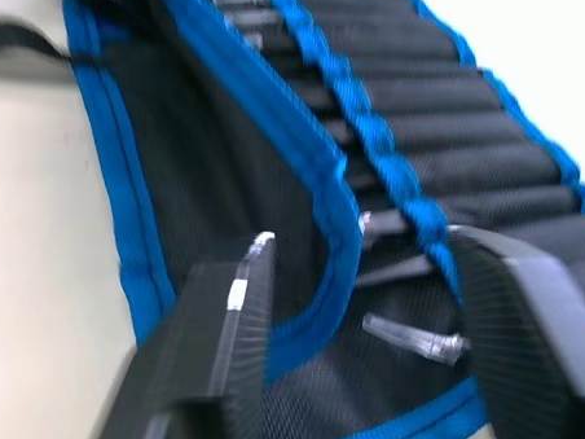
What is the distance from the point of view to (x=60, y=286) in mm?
126

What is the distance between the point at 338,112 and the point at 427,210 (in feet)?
0.155

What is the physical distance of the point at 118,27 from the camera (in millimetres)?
185

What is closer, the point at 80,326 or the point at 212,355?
the point at 212,355

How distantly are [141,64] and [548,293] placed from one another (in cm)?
15.1

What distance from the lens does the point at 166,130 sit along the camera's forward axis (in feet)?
0.524

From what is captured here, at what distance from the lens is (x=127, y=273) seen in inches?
5.20

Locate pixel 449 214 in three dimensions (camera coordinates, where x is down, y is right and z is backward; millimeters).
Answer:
(-2, 46, -148)

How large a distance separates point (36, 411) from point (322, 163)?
0.088 metres

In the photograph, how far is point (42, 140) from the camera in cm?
15.5

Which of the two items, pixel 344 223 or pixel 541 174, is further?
pixel 541 174

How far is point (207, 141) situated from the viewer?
6.18 inches

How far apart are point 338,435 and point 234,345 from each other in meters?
0.052

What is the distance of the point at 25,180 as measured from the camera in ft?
0.474

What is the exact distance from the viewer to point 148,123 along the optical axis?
0.529 ft

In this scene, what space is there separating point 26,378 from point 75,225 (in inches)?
1.66

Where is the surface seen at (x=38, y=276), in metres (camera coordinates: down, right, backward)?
(0.014, -0.063, -0.127)

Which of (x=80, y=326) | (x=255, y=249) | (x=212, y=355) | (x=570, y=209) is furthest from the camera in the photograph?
(x=570, y=209)

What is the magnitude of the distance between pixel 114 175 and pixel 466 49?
157 mm

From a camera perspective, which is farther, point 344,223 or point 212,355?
point 344,223

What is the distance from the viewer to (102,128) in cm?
16.1

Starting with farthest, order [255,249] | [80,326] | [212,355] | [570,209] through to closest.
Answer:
[570,209] → [80,326] → [255,249] → [212,355]

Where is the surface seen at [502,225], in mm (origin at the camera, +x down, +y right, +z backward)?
(2, 64, -153)
